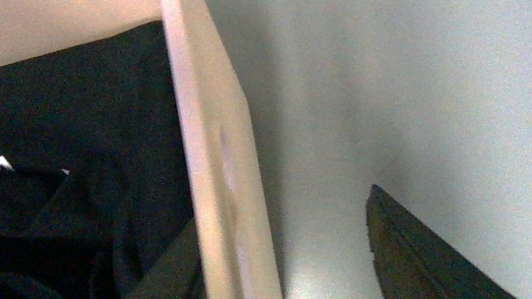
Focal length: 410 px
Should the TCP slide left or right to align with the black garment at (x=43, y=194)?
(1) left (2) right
1
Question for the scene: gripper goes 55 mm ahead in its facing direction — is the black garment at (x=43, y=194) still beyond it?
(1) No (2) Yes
2
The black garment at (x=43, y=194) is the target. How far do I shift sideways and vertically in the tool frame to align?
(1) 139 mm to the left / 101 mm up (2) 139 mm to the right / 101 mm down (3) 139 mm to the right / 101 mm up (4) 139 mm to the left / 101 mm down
4
